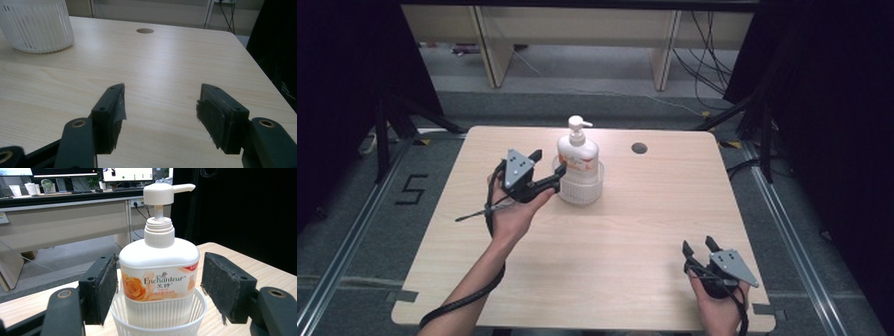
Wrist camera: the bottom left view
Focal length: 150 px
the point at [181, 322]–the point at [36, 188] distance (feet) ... 6.0
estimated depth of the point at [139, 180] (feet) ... 5.8
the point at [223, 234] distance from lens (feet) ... 4.1
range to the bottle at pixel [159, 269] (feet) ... 0.6
